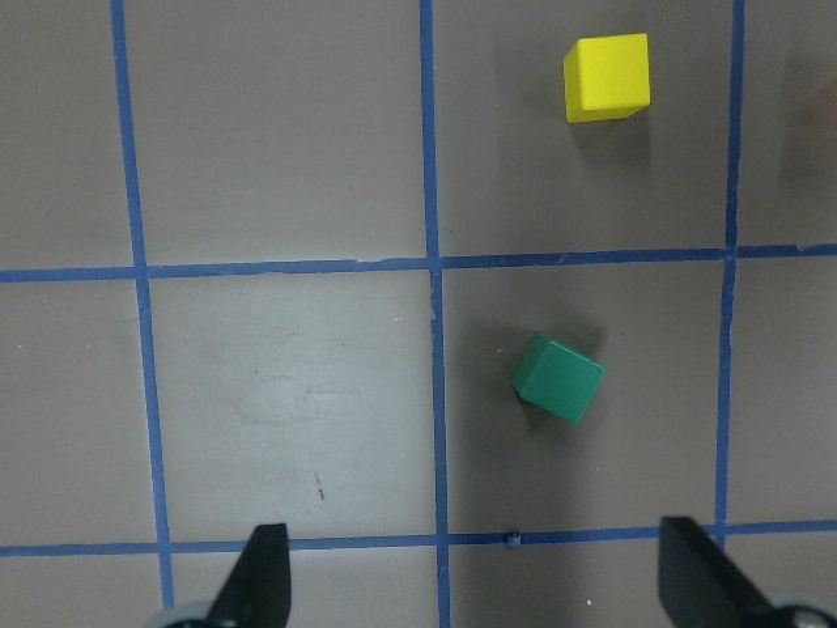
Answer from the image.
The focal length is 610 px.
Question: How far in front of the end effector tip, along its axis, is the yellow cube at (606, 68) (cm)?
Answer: 29.4 centimetres

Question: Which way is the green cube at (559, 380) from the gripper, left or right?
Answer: right

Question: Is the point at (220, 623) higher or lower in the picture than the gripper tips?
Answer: lower

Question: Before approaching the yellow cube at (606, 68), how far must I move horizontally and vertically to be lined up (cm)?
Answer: right 11.6 centimetres / up 20.1 centimetres

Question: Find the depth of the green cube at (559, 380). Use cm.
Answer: 45.3 centimetres

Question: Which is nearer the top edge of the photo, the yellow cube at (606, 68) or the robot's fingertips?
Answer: the yellow cube at (606, 68)

